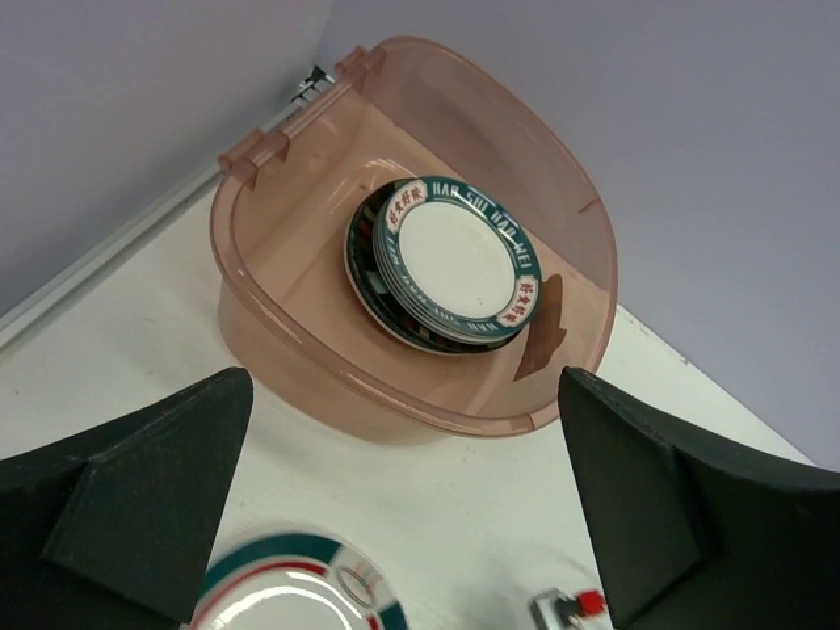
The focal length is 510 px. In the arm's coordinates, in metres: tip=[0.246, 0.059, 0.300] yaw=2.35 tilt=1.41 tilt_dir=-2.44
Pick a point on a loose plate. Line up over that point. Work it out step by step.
Loose plate: pixel (295, 600)
Going straight down, the gripper lands at: (228, 518)
Error right in the picture ≈ 0.060 m
Error up in the picture ≈ -0.056 m
Picture right, in the arm's axes = (cos(yaw), sin(yaw)) = (cos(2.35), sin(2.35)) = (-0.703, 0.711)
Picture up, in the arm's axes = (-sin(yaw), cos(yaw)) = (-0.711, -0.703)
Move = error right × picture right + error up × picture up = 0.060 × (-0.703, 0.711) + (-0.056) × (-0.711, -0.703) = (-0.002, 0.082) m
Target = tip + move = (0.246, 0.059) + (-0.002, 0.082) = (0.244, 0.141) m
Distance to move = √((-0.002)² + 0.082²) = 0.082 m
Lined up before moving (within 0.02 m)? 0.082 ≥ 0.02, so no
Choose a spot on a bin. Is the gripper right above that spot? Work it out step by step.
Bin: pixel (394, 394)
Going straight down, the gripper lands at: (228, 518)
Error right in the picture ≈ 0.068 m
Error up in the picture ≈ 0.061 m
Picture right, in the arm's axes = (cos(yaw), sin(yaw)) = (cos(2.35), sin(2.35)) = (-0.703, 0.711)
Picture up, in the arm's axes = (-sin(yaw), cos(yaw)) = (-0.711, -0.703)
Move = error right × picture right + error up × picture up = 0.068 × (-0.703, 0.711) + 0.061 × (-0.711, -0.703) = (-0.091, 0.005) m
Target = tip + move = (0.246, 0.059) + (-0.091, 0.005) = (0.155, 0.064) m
Distance to move = √((-0.091)² + 0.005²) = 0.091 m
Lined up (within 0.02 m)? 0.091 ≥ 0.02, so no
